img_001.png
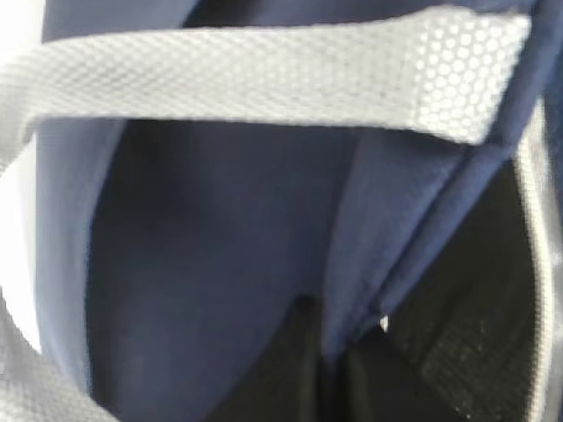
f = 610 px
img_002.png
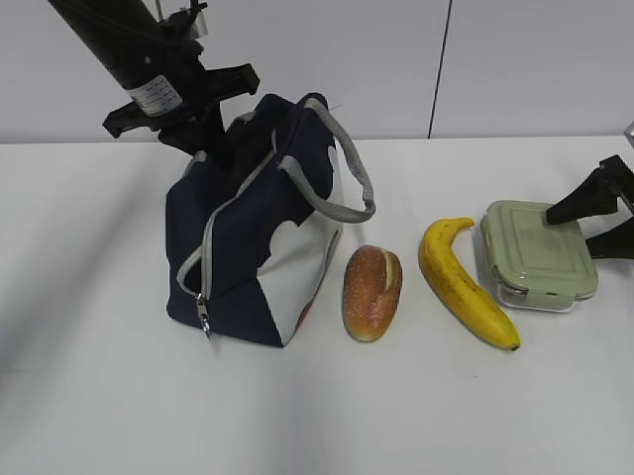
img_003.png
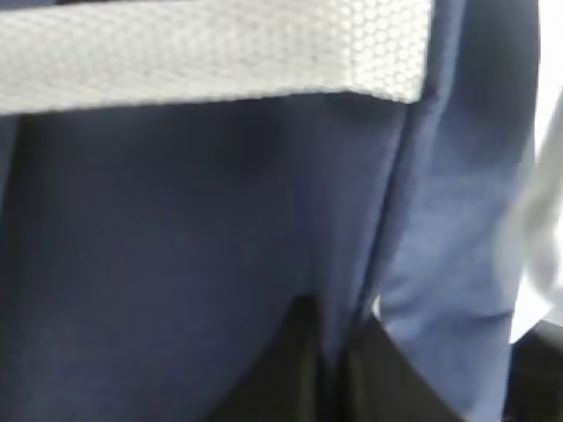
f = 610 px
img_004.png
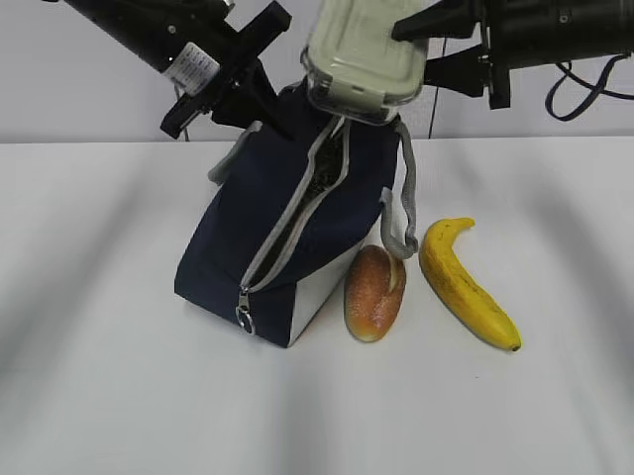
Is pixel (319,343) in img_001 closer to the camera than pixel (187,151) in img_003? yep
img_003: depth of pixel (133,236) 132 millimetres
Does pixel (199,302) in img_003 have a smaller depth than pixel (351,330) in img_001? nope
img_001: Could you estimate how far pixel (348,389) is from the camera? 90 millimetres
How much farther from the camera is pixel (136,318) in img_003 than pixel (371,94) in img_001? 38 millimetres
